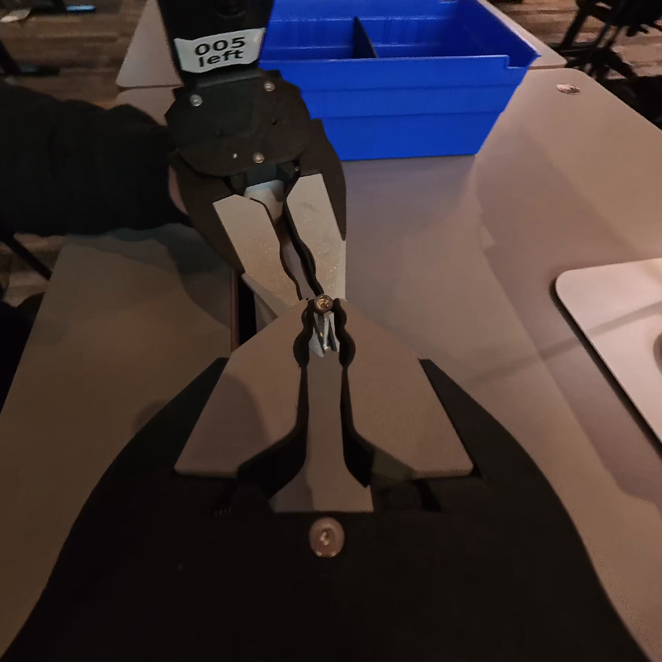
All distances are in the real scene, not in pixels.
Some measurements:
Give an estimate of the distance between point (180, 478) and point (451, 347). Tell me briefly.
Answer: Roughly 22.6 centimetres in a straight line.
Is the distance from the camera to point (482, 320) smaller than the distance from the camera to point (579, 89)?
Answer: yes
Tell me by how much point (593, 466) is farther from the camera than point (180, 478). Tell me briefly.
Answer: Estimated 14.3 centimetres.
